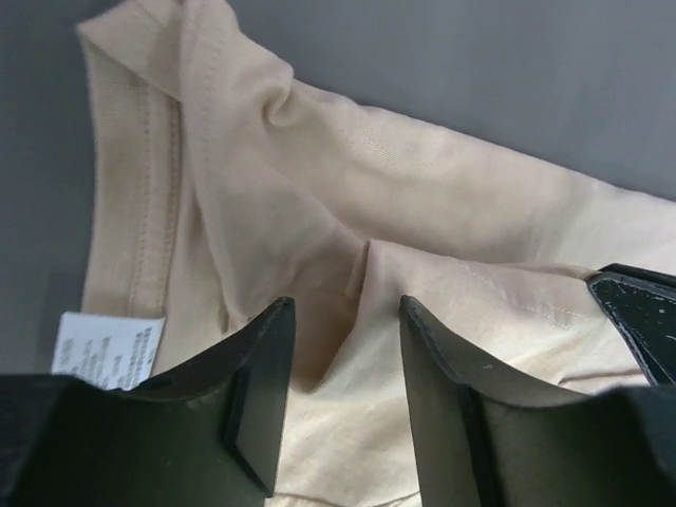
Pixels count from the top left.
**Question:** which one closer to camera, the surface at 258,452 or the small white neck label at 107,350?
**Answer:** the surface at 258,452

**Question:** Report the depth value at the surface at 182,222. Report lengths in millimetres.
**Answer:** around 140 millimetres

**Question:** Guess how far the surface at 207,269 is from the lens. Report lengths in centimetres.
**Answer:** around 15 centimetres

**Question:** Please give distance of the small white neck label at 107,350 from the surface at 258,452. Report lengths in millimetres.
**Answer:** around 75 millimetres

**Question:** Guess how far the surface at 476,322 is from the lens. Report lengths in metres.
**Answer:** around 0.16 metres

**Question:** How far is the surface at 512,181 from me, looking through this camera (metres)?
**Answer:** around 0.20 metres

